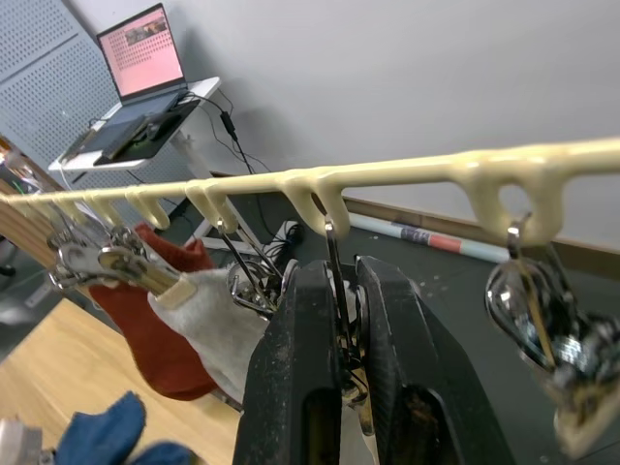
Between the spot at pixel [337, 303] and the spot at pixel [124, 386], the one that comes first in depth is the spot at pixel [337, 303].
The spot at pixel [65, 44] lies at roughly 1480 mm from the camera.
Out of the spot at pixel [161, 437] and the spot at pixel [2, 408], the one further from the camera is the spot at pixel [2, 408].
From the lens, the spot at pixel [160, 42] is about 1260 mm away.
Seen from the camera, the spot at pixel [411, 337] lies at a depth of 67 mm.
